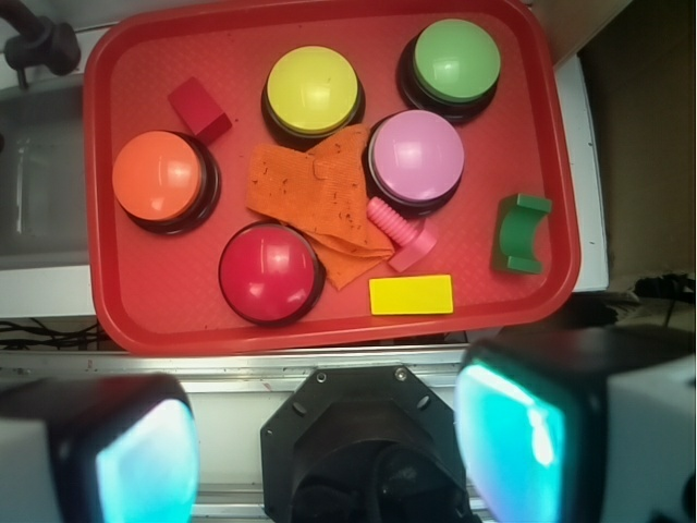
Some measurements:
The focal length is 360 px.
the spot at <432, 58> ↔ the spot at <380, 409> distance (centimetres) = 27
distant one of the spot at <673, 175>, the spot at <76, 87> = spot at <76, 87>
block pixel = <521, 232>
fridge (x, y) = not visible
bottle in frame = N
